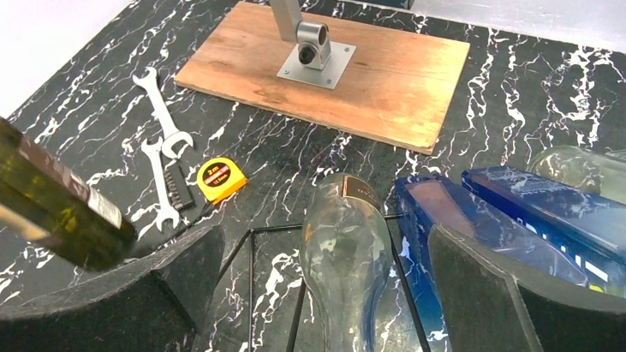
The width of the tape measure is 0.055 m.
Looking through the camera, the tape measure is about 0.497 m away.
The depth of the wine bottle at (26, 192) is 0.329 m.
